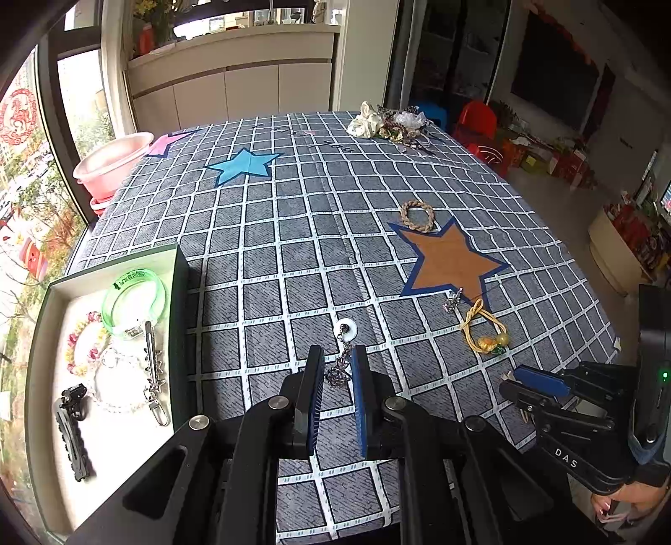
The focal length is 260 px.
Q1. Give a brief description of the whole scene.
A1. A black two-fingered gripper reaches over a table covered with a dark grey cloth, where star shapes, bracelets and small trinkets are laid out. A shallow box on the left holds more bracelets and clips, and another gripper is visible on the right. Behind the table are a curved counter, a pink basin and a room with a dark screen on the wall.

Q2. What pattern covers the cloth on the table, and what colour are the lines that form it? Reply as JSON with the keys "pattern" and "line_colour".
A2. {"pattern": "grid", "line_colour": "white"}

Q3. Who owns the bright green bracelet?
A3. Can't tell from the photo

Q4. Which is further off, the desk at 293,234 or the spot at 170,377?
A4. the desk at 293,234

